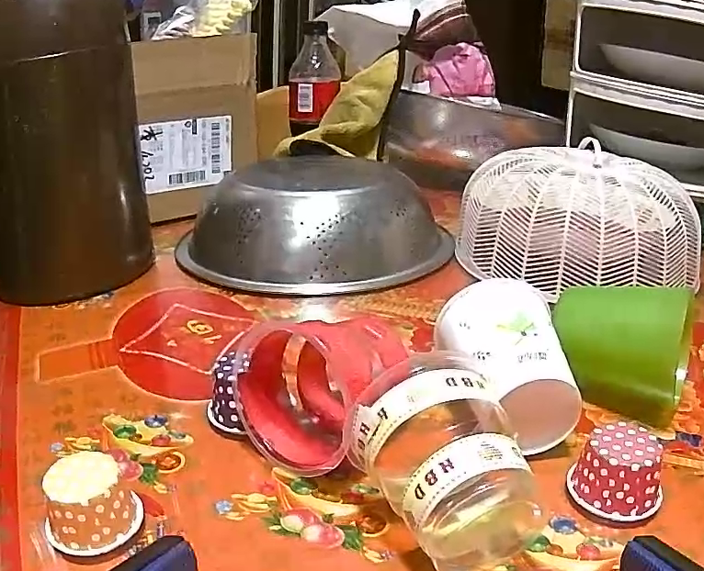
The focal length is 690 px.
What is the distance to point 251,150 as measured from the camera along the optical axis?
73.4cm

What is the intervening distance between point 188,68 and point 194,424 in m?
0.430

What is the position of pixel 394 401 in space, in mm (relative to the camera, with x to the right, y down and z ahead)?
(17, 47, 277)

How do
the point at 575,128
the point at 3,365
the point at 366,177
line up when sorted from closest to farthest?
1. the point at 3,365
2. the point at 366,177
3. the point at 575,128

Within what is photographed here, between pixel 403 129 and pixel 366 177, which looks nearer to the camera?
pixel 366 177

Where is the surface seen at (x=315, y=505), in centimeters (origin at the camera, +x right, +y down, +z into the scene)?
(-1.8, 10.4, 31.2)

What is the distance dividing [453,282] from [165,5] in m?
0.773

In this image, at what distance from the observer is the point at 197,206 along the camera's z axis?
2.363 feet

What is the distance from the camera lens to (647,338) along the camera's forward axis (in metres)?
0.354

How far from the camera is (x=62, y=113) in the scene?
0.498 metres

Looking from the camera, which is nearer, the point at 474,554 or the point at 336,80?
the point at 474,554

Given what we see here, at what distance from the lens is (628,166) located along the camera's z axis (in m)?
0.549

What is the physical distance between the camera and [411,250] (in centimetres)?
58.5

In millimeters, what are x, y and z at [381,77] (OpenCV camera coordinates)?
(31, -241, 763)

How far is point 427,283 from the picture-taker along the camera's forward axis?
56.4cm

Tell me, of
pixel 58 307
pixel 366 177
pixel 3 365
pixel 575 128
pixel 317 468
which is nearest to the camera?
pixel 317 468

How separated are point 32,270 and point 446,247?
1.188 feet

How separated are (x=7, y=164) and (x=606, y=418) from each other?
0.476m

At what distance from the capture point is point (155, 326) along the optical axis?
49.0cm

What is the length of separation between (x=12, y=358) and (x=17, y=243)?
114 millimetres

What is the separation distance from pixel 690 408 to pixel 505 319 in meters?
0.148

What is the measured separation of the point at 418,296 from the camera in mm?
536

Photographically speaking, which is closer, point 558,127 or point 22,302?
point 22,302
